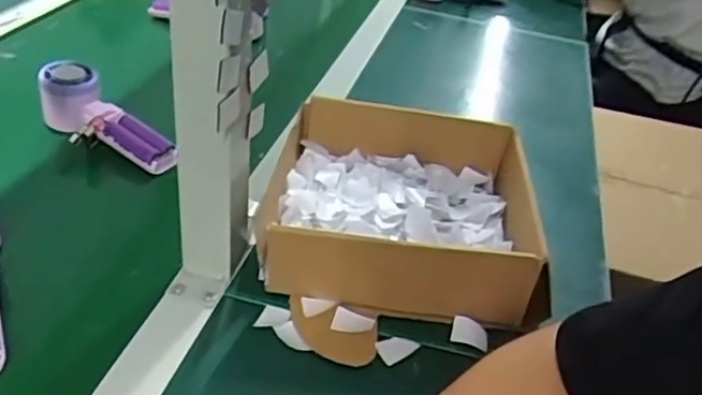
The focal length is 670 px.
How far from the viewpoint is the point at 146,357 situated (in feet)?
1.49

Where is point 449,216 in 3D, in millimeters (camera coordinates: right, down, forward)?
(88, 17, 602)

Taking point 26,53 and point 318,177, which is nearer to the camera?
point 318,177

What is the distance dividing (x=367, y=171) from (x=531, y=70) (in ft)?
1.42

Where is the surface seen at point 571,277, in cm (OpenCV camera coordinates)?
(18.8, 6.8, 56.8)

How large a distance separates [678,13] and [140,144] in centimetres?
106.2

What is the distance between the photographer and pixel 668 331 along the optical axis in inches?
12.39

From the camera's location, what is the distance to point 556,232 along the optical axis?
2.020 feet

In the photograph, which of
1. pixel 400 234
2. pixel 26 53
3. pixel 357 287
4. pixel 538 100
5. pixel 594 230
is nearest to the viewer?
pixel 357 287

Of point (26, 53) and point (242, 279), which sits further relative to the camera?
point (26, 53)

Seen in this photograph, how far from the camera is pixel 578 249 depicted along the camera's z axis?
599mm

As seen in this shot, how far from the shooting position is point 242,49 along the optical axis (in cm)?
42.9

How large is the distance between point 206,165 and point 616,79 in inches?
42.80

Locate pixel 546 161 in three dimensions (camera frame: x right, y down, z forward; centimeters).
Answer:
(21.5, -4.0, 73.5)

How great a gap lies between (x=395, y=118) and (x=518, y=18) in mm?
552

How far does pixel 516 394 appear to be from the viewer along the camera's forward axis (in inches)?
15.04

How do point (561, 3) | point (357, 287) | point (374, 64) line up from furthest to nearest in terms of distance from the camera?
point (561, 3), point (374, 64), point (357, 287)

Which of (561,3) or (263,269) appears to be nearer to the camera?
(263,269)

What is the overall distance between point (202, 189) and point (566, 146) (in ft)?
1.54

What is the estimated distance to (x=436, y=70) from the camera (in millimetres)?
1069

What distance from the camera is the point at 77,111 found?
2.162 feet

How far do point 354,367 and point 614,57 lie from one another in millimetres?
1111

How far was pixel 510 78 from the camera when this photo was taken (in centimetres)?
92.1
